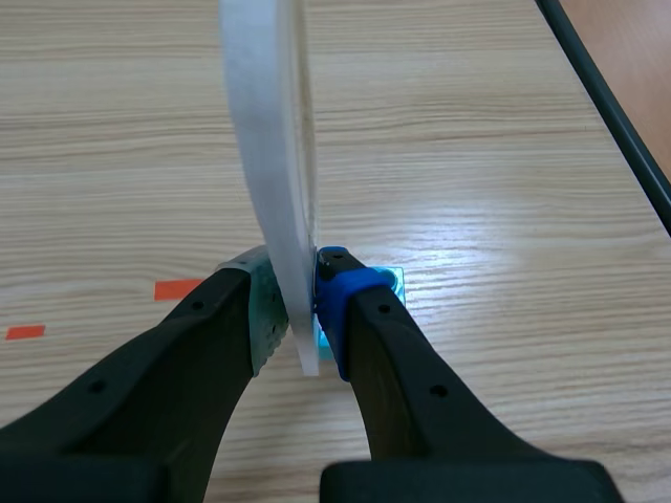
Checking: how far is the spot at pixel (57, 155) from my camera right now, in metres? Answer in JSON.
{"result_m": 0.226}
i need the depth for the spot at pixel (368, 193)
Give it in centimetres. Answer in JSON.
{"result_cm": 22.4}
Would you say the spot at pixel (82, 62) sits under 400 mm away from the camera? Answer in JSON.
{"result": true}
